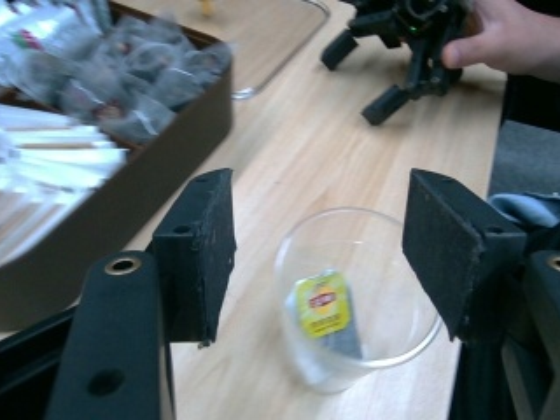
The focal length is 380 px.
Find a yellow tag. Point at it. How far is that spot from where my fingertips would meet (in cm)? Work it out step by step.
Where the fingertips would meet: at (327, 217), depth ~ 11.2 cm
Yellow tag: at (322, 310), depth ~ 20.1 cm
Forward = object depth - fingertip depth = 20.1 - 11.2 = 8.9 cm
Right of the fingertips ~ 0.5 cm
Down from the fingertips ~ 5.1 cm
Total distance = sqrt(forward**2 + right**2 + down**2) = sqrt(8.9**2 + 0.5**2 + 5.1**2) = 10.3 cm
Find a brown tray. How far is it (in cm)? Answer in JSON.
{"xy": [9, 296], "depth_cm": 19.1}
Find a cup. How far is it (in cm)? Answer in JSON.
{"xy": [359, 314], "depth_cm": 22.9}
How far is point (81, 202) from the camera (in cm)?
20.1
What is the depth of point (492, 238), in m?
0.077
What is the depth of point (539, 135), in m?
1.455
